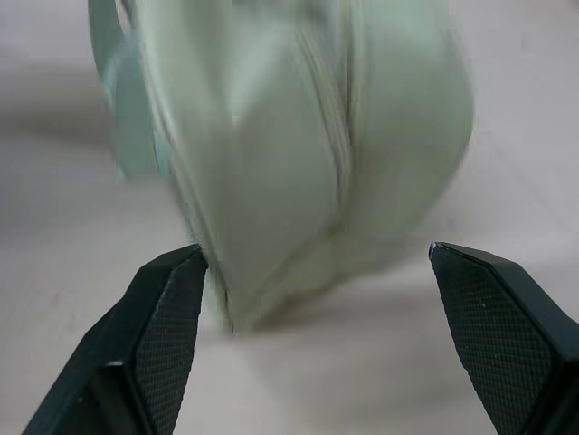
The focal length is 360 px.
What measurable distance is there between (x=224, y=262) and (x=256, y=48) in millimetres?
54

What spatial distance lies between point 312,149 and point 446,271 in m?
0.049

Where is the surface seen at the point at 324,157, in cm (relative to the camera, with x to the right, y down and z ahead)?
(1.0, -1.5, 9.2)

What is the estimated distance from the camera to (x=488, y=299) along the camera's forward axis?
76 mm

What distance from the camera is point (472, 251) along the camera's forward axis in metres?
0.089

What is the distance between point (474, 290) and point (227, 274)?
2.45 inches

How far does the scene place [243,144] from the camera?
0.085 metres

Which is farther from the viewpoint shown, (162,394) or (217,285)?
(217,285)

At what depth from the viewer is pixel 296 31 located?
0.280 feet

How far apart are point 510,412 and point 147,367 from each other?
69 millimetres

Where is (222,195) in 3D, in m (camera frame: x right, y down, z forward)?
(-0.015, -0.005, 0.087)

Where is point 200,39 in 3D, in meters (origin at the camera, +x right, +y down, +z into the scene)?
(-0.020, -0.042, 0.083)

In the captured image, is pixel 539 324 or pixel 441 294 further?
pixel 441 294

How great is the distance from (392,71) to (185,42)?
52mm

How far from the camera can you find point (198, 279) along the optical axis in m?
0.088

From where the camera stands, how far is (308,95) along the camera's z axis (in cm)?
8.7

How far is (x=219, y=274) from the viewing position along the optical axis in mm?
99

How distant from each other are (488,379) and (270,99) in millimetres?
78

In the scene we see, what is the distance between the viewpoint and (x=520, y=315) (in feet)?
0.215

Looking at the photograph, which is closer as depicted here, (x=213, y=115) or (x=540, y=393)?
(x=540, y=393)

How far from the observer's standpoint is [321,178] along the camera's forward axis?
94mm
